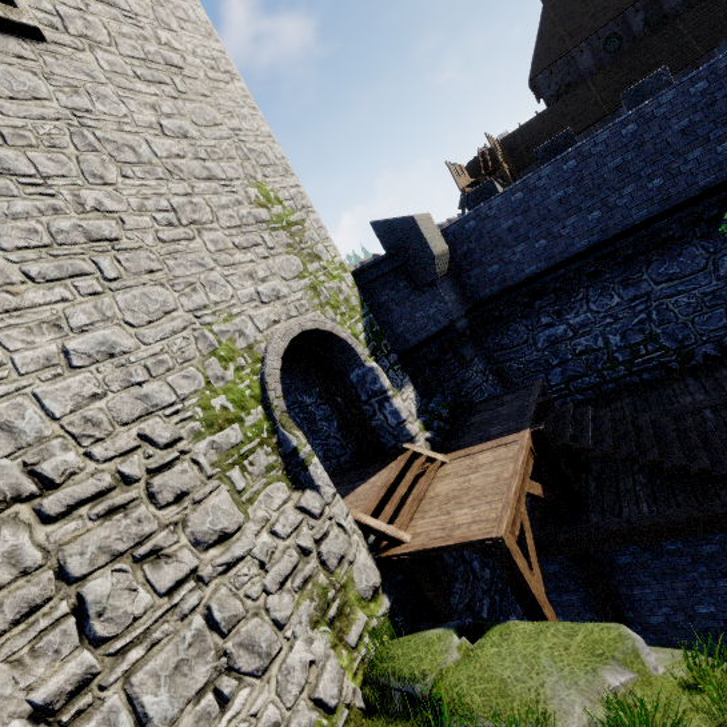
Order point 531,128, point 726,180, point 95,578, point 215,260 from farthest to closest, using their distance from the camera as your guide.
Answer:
point 531,128 → point 726,180 → point 215,260 → point 95,578

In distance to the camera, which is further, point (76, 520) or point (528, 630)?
point (528, 630)

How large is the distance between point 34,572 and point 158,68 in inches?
349

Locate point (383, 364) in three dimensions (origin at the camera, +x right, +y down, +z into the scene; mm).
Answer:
(529, 11, 10686)

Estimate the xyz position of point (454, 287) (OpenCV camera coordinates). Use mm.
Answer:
(2830, -2371, 12948)

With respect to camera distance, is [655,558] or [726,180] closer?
[655,558]

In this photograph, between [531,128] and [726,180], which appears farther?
[531,128]

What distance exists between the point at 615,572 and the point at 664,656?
3.27 metres

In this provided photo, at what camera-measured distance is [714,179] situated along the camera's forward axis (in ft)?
31.5

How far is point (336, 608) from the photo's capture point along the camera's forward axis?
6.33 meters

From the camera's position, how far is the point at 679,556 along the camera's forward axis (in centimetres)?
804

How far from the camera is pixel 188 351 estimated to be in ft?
21.9

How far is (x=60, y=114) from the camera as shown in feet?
21.3

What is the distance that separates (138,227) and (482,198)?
13066 mm

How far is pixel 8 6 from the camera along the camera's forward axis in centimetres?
631

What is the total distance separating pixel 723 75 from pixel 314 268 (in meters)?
10.3

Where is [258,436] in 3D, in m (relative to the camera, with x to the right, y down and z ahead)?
(-1.68, 1.16, 7.06)

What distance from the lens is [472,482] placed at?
8136mm

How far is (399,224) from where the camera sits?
1134 centimetres

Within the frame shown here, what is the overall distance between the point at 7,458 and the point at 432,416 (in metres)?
8.53

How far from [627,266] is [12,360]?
13.2 meters

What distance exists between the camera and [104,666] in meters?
4.27

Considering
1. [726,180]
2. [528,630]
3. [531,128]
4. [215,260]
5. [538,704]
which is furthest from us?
[531,128]
